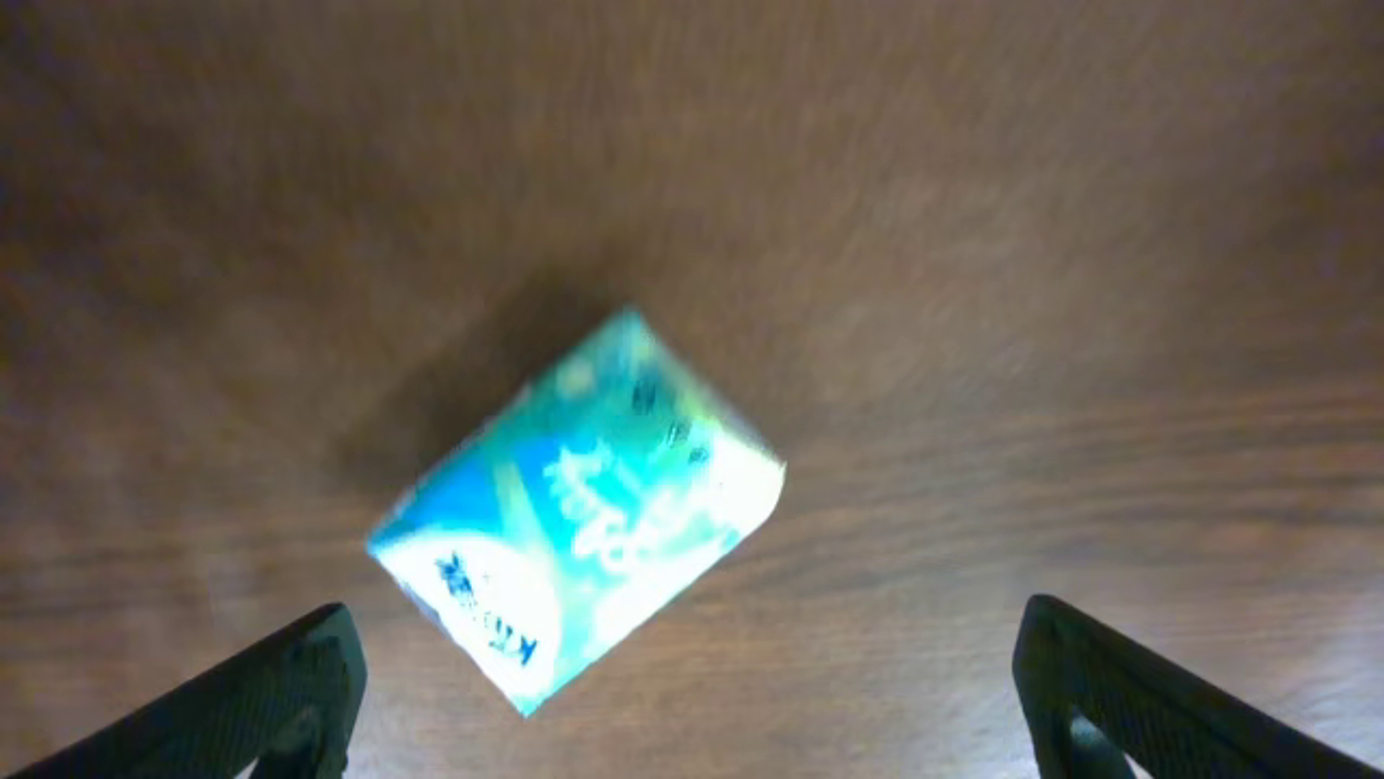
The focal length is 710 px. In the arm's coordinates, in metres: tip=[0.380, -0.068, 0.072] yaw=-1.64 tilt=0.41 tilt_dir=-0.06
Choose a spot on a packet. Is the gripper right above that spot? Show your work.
Packet: at (613, 483)
Where the gripper would land: (691, 542)
Offset right in the picture ≈ -0.016 m
Offset up in the picture ≈ 0.013 m
Picture right, in the arm's axes = (cos(yaw), sin(yaw)) = (cos(-1.64), sin(-1.64)) = (-0.069, -0.998)
Picture up, in the arm's axes = (-sin(yaw), cos(yaw)) = (0.998, -0.069)
Move = offset right × picture right + offset up × picture up = -0.016 × (-0.069, -0.998) + 0.013 × (0.998, -0.069) = (0.014, 0.015) m
Target = tip + move = (0.380, -0.068) + (0.014, 0.015) = (0.394, -0.053) m
Length of the move = √(0.014² + 0.015²) = 0.021 m
Lined up (within 0.02 m)? 0.021 ≥ 0.02, so no
